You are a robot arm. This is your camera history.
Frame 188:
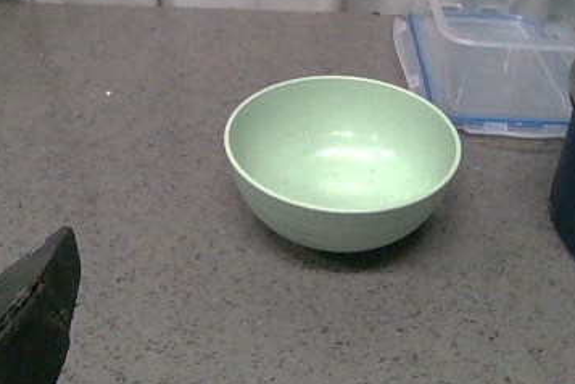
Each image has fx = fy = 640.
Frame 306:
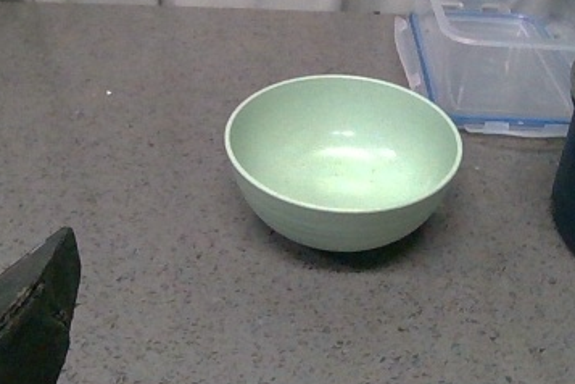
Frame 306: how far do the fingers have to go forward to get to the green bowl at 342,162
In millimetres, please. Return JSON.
{"answer_mm": 272}

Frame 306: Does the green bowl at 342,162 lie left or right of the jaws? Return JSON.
{"answer": "right"}

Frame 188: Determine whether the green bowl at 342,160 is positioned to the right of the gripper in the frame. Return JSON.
{"answer": true}

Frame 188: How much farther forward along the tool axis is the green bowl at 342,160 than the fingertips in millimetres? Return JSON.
{"answer_mm": 274}

